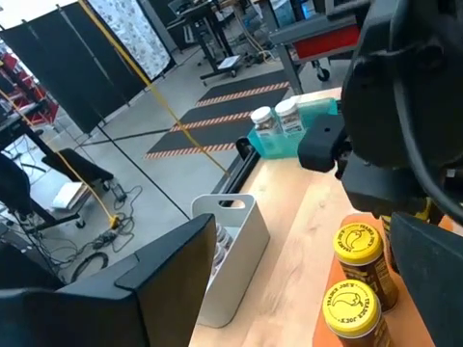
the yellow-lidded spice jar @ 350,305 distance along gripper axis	120 mm
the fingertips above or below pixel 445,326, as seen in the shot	Above
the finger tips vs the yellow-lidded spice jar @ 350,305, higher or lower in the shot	Higher
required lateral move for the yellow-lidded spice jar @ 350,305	Right
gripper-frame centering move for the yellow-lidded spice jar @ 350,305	59 mm to the right / 142 mm down
